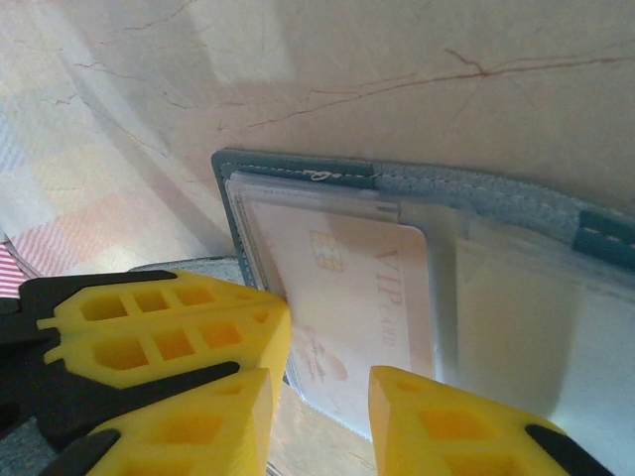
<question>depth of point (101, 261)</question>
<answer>Approx. 26.8 cm.</answer>
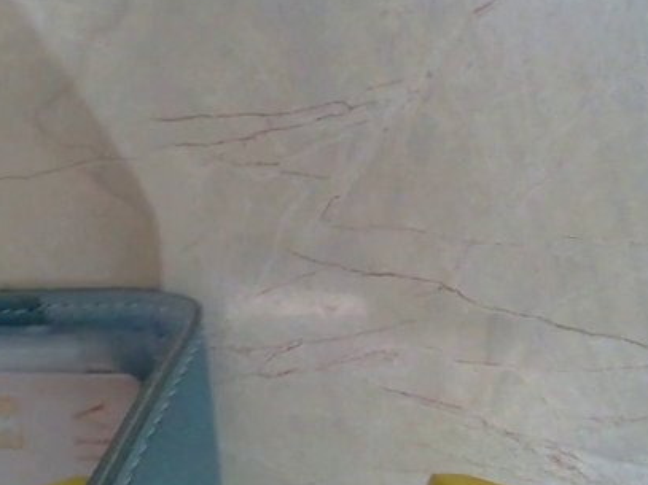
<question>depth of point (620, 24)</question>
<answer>Approx. 10.0 cm.</answer>
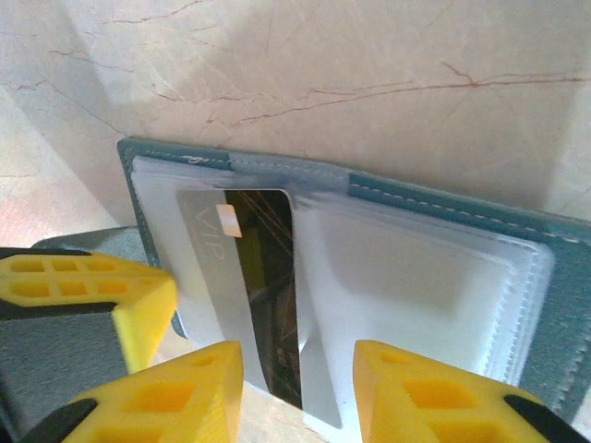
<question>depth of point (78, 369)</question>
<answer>Approx. 11.4 cm.</answer>
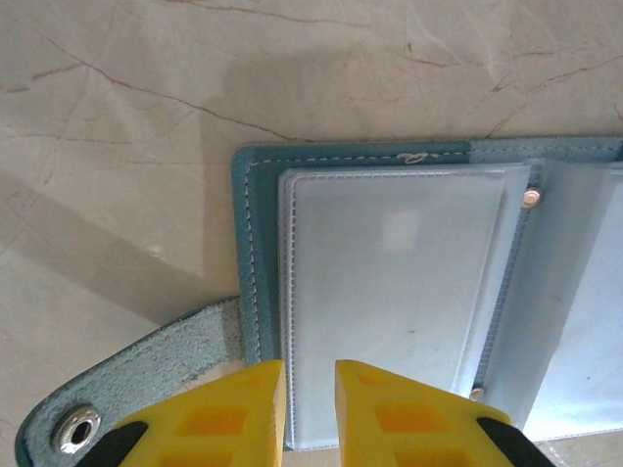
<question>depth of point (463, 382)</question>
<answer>Approx. 12.3 cm.</answer>
